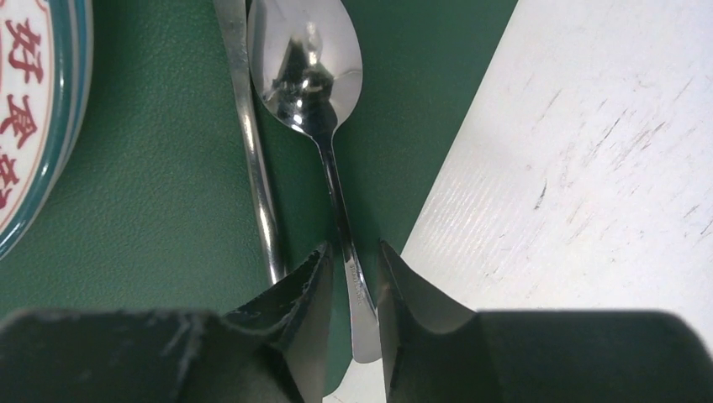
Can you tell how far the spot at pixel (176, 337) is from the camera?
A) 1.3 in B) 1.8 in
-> A) 1.3 in
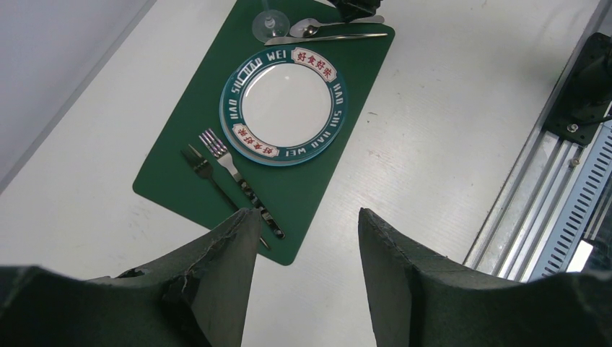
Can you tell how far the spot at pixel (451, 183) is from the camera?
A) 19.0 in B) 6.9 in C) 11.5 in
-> A) 19.0 in
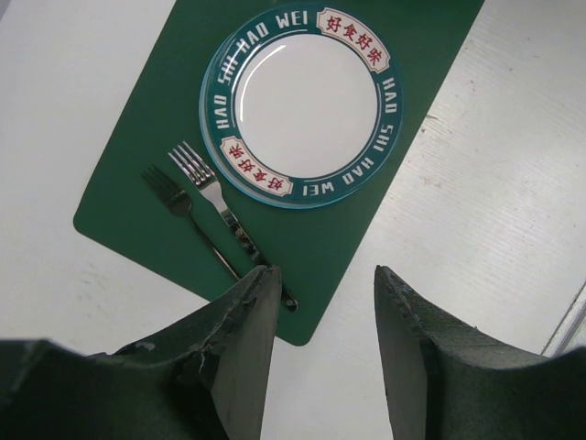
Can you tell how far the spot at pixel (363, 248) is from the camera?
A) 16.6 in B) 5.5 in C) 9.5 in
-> A) 16.6 in
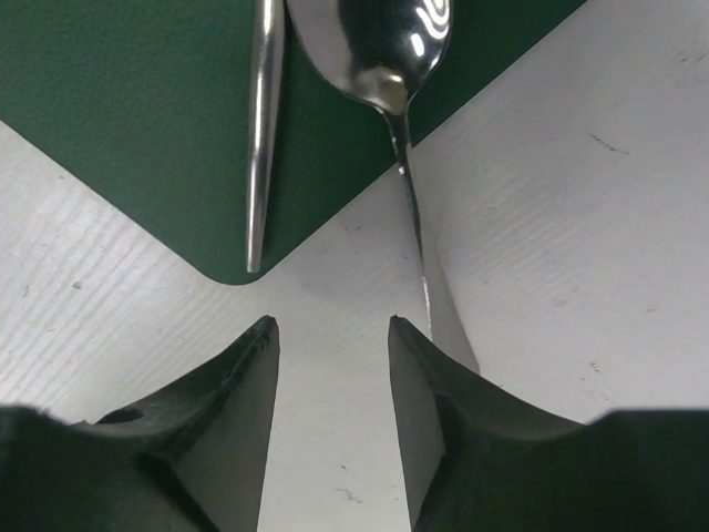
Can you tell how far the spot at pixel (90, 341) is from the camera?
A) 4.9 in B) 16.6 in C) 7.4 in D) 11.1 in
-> C) 7.4 in
